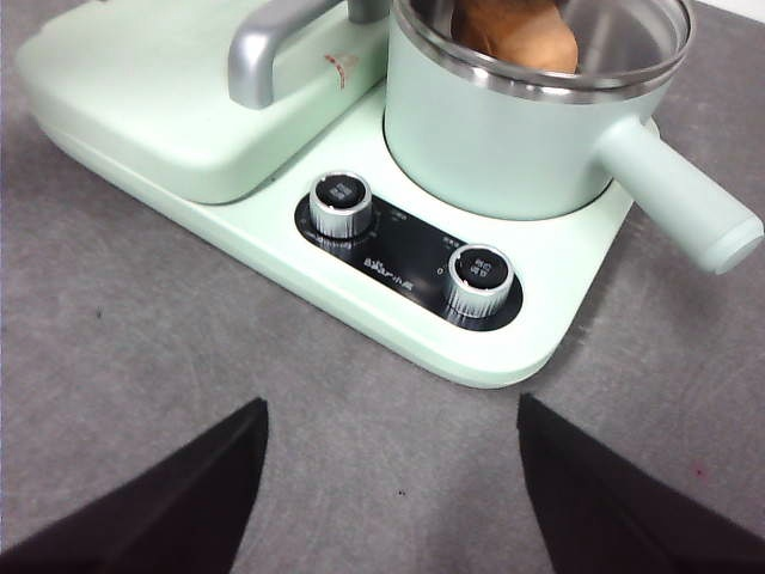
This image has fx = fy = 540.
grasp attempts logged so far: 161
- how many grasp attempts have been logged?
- 161 grasp attempts have been logged so far.
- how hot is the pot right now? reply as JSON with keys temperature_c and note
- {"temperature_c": null, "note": "can't tell the temperature from a photo"}
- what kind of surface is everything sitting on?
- a plain grey, slightly mottled surface
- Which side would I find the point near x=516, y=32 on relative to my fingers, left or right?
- Right.
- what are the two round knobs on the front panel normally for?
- controlling the appliance's heat settings
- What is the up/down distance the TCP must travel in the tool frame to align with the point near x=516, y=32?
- Up: 0.093 metres.
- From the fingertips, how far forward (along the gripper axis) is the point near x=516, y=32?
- Around 0.211 metres.
